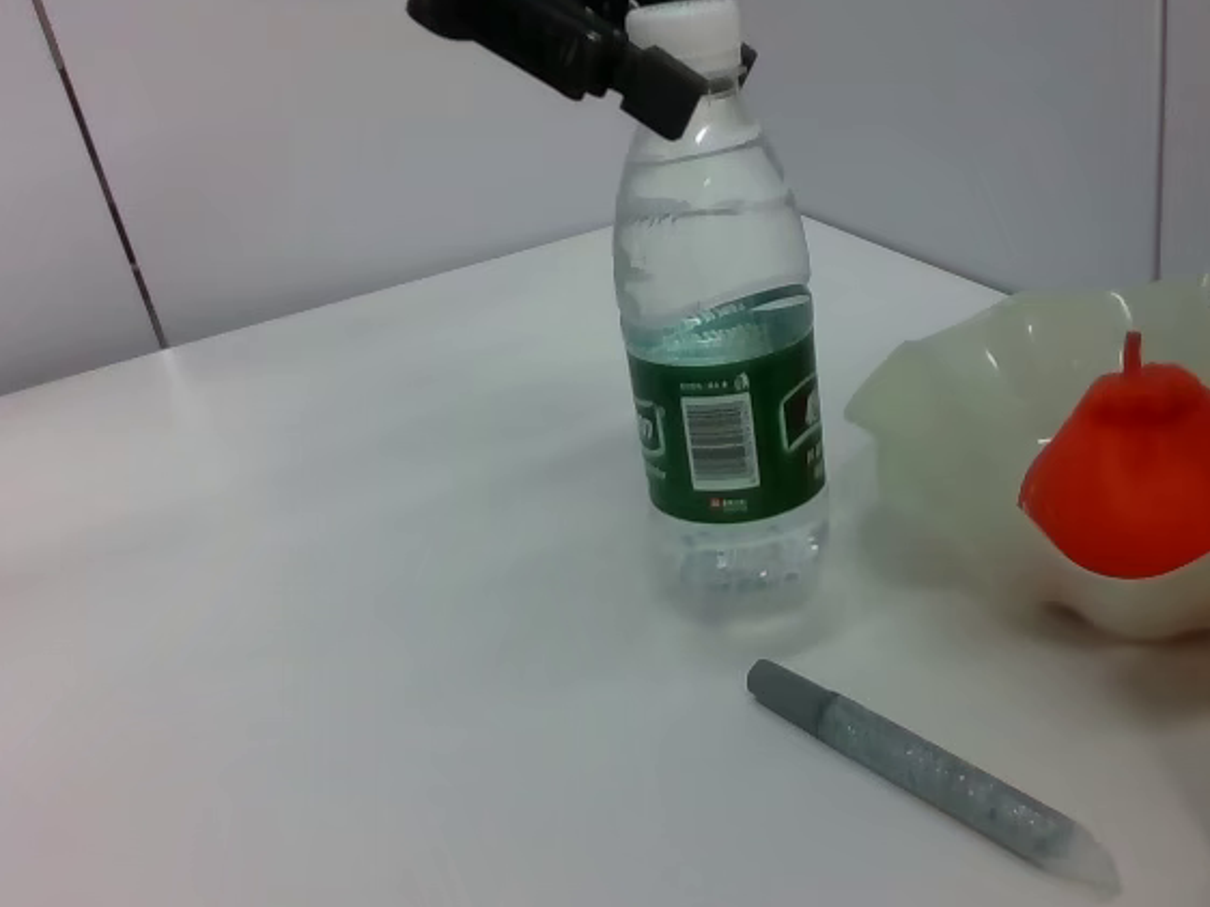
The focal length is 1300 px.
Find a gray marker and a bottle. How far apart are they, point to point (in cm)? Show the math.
Gray marker: pixel (1012, 819), depth ≈ 34.3 cm
Bottle: pixel (711, 255), depth ≈ 41.3 cm
Difference in the image plane ≈ 17.9 cm
Depth difference = 41.3 − 34.3 = 7.0 cm
Total distance = √(difference in the image plane² + depth difference²) = √(17.9² + 7.0²) = 19.2 cm
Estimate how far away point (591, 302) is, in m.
0.767
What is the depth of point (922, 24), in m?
0.674
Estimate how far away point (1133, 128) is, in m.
0.567
